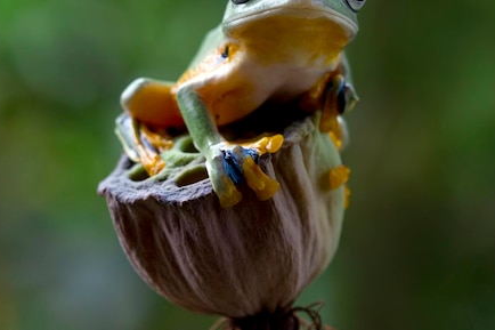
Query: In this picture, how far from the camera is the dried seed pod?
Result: 19.8 cm
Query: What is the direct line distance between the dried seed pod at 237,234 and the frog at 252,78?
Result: 3.3 cm
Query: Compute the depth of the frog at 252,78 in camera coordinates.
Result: 21.2 cm
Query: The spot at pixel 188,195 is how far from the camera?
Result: 19.2 cm
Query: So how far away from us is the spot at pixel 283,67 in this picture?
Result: 20.9 cm
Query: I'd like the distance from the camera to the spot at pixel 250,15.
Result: 19.9 cm
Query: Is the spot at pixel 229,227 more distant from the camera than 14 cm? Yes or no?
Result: yes
